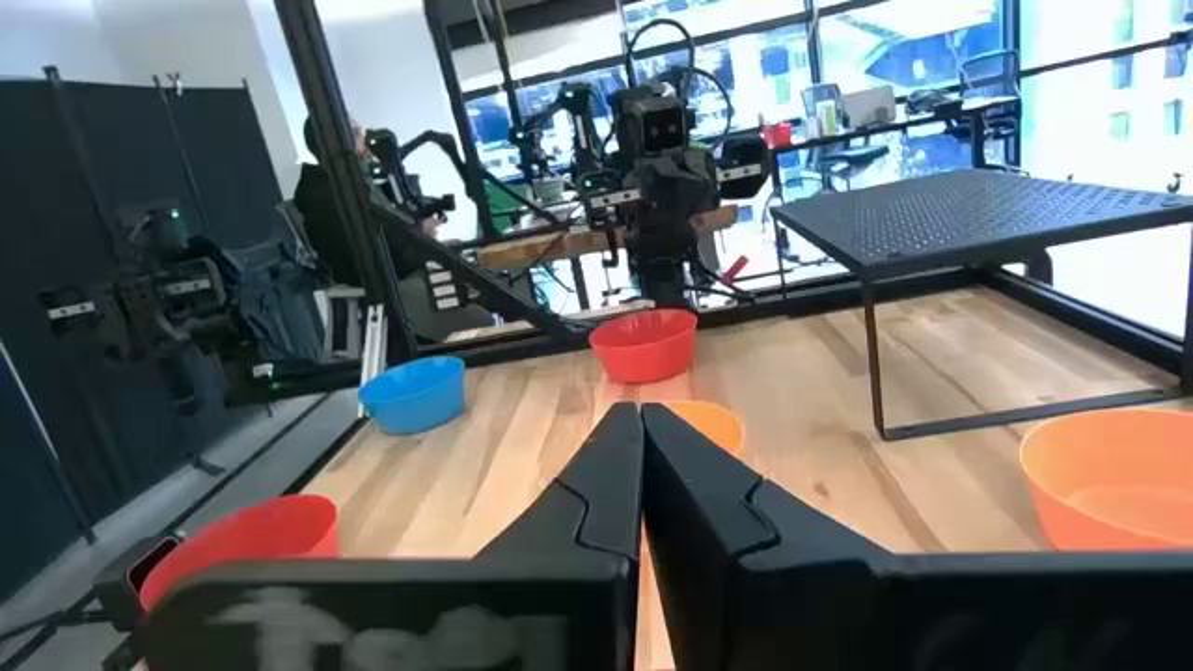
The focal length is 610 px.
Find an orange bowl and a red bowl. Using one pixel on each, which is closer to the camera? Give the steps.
Orange bowl: at (1108, 459), depth ≈ 33.9 cm
Red bowl: at (660, 360), depth ≈ 62.8 cm
Comparison: 33.9 < 62.8
Answer: orange bowl
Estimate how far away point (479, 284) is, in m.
0.769
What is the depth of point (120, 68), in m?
3.171
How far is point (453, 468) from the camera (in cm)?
54.5
